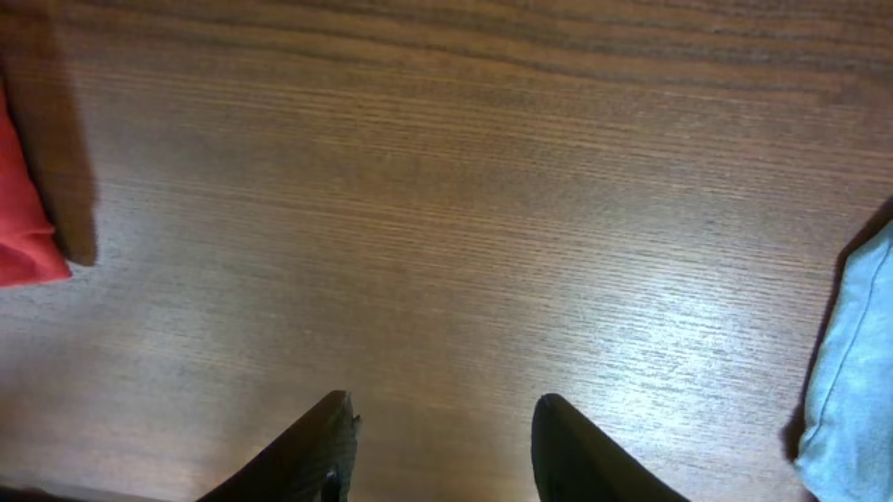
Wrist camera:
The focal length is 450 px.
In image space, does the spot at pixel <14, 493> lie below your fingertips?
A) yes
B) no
A) yes
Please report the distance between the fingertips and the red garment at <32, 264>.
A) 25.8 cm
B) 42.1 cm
A) 25.8 cm
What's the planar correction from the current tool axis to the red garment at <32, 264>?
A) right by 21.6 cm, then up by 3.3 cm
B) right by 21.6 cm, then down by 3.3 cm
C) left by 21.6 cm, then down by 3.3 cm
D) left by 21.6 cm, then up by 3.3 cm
C) left by 21.6 cm, then down by 3.3 cm
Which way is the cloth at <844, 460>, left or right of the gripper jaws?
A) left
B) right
B) right
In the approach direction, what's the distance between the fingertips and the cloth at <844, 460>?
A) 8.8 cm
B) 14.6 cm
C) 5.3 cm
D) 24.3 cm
A) 8.8 cm
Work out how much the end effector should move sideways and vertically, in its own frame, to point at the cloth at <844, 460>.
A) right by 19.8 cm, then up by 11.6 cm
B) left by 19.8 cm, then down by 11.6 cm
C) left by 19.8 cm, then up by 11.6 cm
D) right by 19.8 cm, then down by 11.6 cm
D) right by 19.8 cm, then down by 11.6 cm
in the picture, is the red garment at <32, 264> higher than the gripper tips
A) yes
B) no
A) yes
